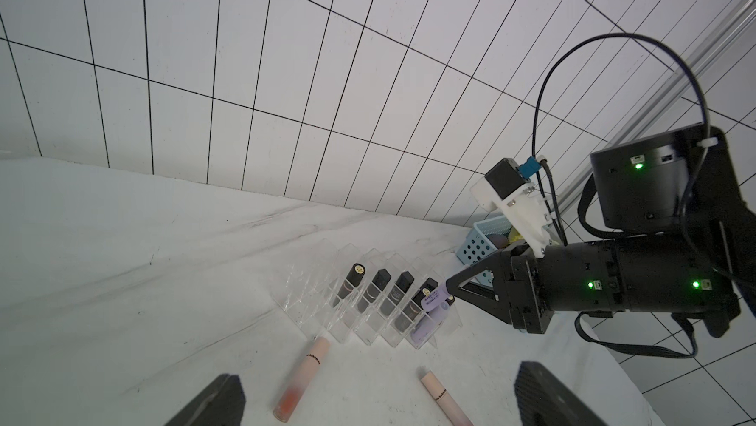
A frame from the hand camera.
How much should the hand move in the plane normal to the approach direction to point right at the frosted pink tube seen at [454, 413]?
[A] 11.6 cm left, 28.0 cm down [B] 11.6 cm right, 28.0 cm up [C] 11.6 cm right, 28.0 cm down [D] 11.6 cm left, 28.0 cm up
C
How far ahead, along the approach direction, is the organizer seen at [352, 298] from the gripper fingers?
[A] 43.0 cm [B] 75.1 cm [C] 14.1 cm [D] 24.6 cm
D
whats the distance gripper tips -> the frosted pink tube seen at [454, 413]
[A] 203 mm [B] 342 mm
B
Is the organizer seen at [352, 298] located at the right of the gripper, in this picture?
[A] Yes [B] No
B
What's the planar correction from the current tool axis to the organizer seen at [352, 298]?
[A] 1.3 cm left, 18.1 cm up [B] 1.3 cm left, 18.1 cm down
B
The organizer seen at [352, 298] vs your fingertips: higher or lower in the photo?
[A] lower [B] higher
B
